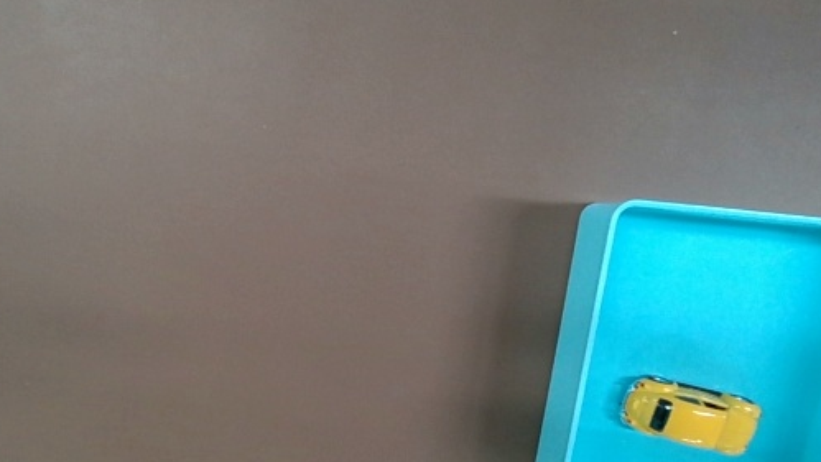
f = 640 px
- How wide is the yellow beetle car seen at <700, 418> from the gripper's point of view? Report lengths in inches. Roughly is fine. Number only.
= 2
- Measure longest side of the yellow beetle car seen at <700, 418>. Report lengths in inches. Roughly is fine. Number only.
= 4
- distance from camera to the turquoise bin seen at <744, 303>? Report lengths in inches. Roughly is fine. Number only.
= 20
